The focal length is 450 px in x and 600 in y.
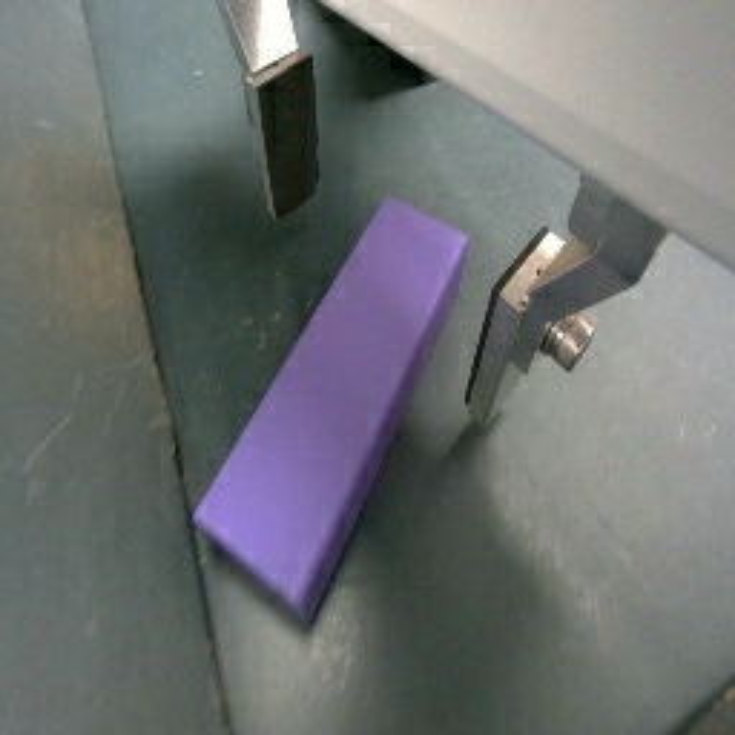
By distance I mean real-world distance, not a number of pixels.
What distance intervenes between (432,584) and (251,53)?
13.5 cm

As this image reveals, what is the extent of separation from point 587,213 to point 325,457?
0.074m

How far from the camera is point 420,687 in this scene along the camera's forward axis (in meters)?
0.111

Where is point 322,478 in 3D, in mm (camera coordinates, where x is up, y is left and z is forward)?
(-21, 9, 113)

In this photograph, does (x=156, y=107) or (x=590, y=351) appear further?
(x=156, y=107)

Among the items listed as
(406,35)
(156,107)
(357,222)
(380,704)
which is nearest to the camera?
(406,35)

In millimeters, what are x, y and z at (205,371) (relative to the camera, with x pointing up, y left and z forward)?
(-1, 52, 152)

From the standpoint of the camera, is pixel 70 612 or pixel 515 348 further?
pixel 515 348

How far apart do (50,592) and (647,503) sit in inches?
5.97

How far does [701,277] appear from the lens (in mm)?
165

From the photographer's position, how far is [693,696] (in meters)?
0.109

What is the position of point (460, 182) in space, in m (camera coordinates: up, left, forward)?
(0.059, -0.043, 0.190)

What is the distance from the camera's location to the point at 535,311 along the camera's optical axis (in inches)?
4.23

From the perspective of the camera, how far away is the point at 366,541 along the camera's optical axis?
0.415 ft

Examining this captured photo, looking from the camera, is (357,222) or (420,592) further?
(357,222)

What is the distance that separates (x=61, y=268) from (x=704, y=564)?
196mm

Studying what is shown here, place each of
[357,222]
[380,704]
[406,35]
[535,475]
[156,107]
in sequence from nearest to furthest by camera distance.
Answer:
[406,35] < [380,704] < [535,475] < [357,222] < [156,107]

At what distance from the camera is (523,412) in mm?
143

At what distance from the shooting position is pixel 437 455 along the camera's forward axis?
0.450ft

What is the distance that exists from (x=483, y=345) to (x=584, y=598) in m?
0.057

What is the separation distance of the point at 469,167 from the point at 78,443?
0.165 metres

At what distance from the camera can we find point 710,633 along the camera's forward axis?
0.115 m

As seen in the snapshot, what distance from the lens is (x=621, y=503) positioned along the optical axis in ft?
0.425
